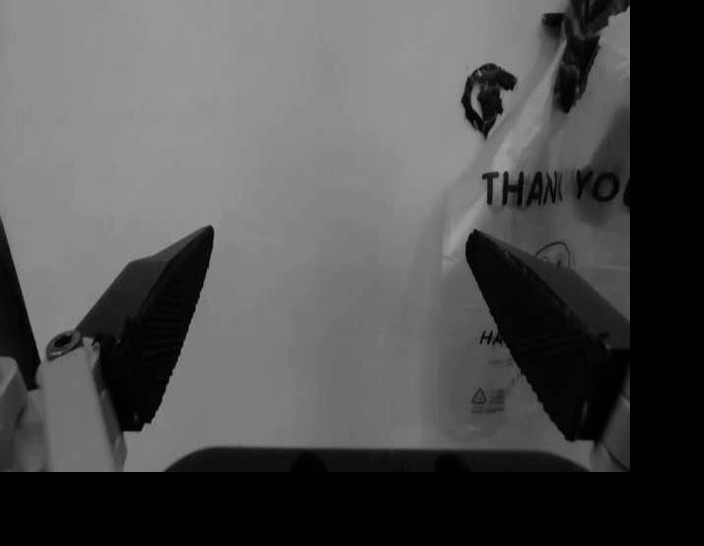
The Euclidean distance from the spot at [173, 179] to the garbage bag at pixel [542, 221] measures 491 millimeters.
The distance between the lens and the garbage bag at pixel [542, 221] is 408 millimeters.
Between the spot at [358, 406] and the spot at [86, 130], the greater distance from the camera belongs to the spot at [358, 406].
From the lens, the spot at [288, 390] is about 500 millimeters away.
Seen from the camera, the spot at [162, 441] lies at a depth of 531 millimeters.
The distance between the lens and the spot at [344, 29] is 392 millimeters.
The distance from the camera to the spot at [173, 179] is 439 millimeters.
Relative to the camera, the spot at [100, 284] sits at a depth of 476 millimeters.
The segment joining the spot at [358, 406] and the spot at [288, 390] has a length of 111 millimeters.
